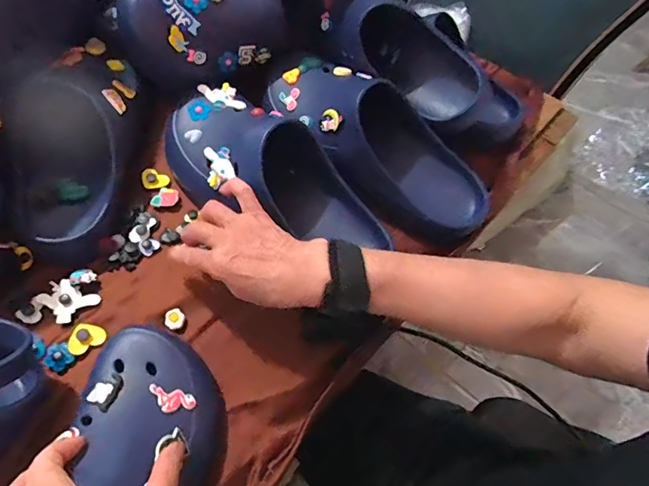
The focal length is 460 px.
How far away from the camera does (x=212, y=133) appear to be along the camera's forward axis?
1.584ft

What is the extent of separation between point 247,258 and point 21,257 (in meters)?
0.244

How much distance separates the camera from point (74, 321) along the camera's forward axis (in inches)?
16.22

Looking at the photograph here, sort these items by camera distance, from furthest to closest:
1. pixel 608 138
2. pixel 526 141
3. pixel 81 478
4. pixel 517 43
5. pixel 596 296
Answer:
1. pixel 608 138
2. pixel 517 43
3. pixel 526 141
4. pixel 596 296
5. pixel 81 478

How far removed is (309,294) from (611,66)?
1672 millimetres

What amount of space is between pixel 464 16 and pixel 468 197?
36.8 cm

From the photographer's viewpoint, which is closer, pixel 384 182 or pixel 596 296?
pixel 596 296

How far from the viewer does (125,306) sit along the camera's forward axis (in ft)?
1.395

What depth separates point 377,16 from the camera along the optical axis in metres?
0.513

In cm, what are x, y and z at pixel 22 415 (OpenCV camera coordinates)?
(-25.5, 14.5, 36.1)

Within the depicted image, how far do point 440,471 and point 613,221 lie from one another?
1085mm

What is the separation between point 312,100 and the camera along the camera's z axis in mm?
512

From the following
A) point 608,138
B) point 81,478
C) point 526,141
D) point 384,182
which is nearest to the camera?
point 81,478

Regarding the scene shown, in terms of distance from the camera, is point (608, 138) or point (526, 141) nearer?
point (526, 141)

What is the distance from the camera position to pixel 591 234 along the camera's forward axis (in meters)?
1.290

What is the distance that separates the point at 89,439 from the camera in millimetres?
314

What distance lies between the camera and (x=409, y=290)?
37.2 centimetres

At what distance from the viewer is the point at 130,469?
314 millimetres

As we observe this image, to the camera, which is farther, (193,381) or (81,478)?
(193,381)

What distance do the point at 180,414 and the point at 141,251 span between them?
18.3 centimetres

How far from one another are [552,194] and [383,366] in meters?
0.686

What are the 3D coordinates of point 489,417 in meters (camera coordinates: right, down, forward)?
(0.186, 0.200, 0.554)

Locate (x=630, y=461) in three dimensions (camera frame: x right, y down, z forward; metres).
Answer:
(0.257, 0.186, 0.425)
